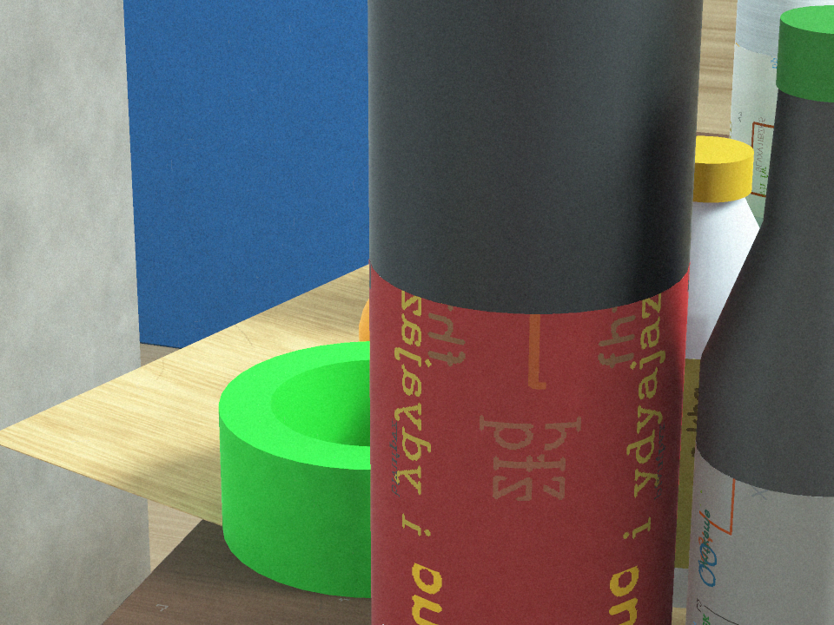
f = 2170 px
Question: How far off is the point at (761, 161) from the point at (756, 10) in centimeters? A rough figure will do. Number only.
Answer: 7

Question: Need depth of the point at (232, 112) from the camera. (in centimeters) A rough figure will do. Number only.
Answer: 286

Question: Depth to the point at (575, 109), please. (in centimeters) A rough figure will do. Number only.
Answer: 54

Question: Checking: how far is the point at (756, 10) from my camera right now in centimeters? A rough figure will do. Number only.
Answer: 95

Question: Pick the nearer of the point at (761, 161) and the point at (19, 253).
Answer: point at (761, 161)

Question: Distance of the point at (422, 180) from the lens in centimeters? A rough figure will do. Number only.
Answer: 56

